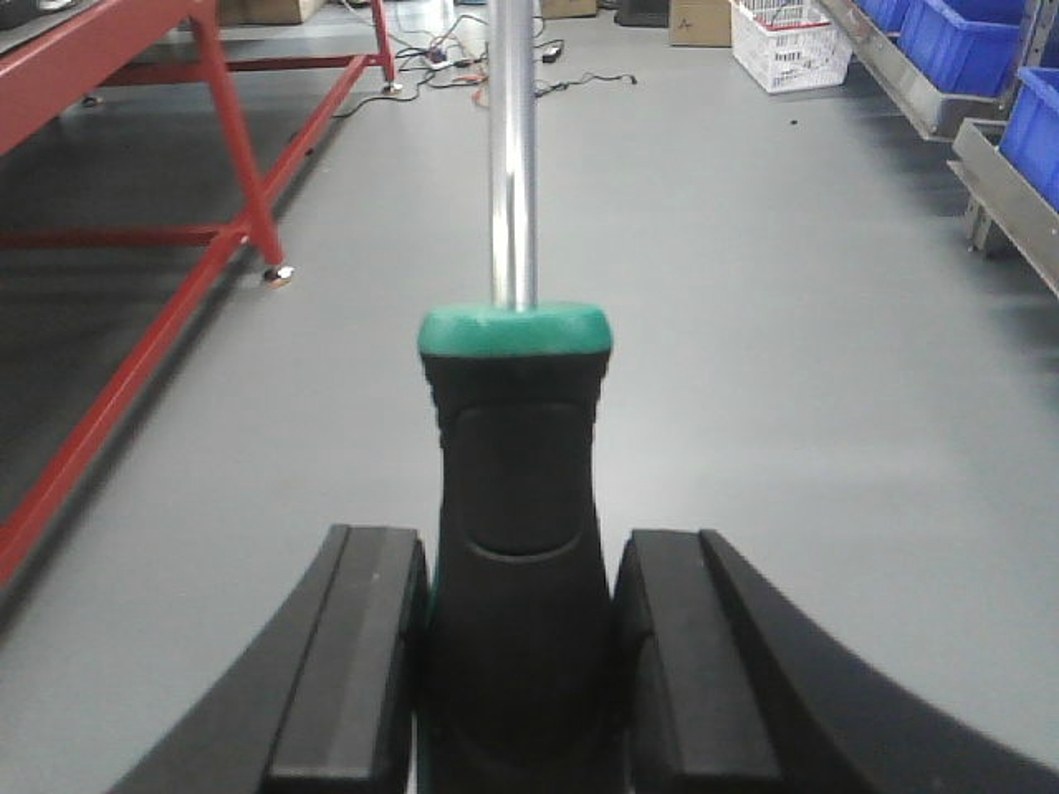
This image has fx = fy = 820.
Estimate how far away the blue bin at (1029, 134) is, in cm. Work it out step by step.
Real size ≈ 22.8 cm
Endpoints: (1029, 68), (1029, 182)
Size in the image = 182 - 68 = 114 px
Depth = focal length · real size / size in the image = 820 · 22.8 / 114 = 164.0 cm
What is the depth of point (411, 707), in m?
0.10
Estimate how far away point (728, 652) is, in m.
0.09
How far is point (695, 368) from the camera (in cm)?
177.3
